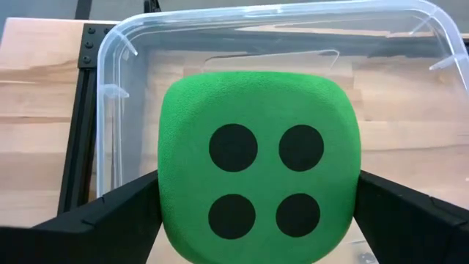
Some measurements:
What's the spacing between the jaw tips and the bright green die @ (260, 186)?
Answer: The fingertips are 1.0 inches from the bright green die @ (260, 186).
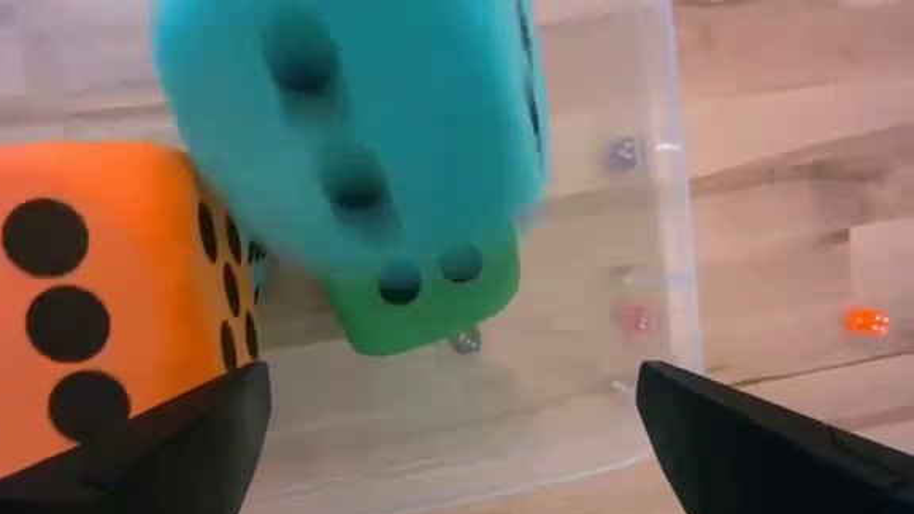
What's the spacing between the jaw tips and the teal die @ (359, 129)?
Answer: The fingertips are 2.2 inches from the teal die @ (359, 129).
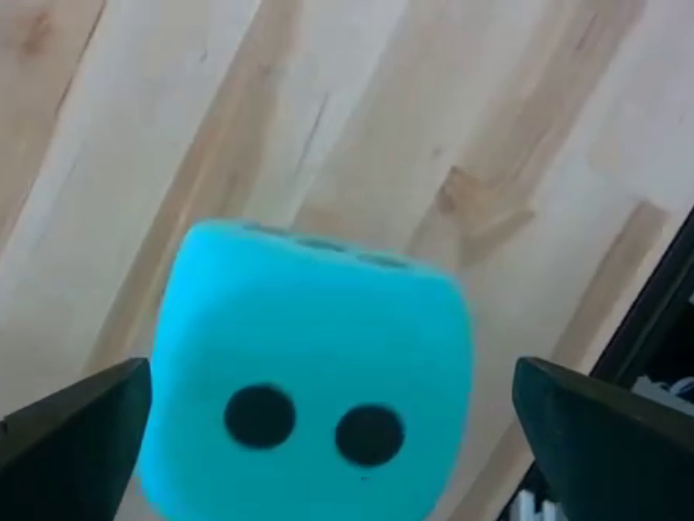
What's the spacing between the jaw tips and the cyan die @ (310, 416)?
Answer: The fingertips are 0.4 inches from the cyan die @ (310, 416).
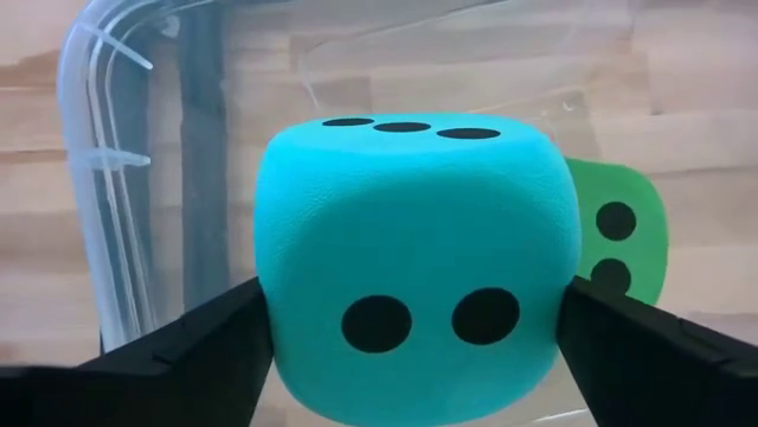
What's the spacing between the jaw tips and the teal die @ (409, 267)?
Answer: The fingertips are 1.1 inches from the teal die @ (409, 267).
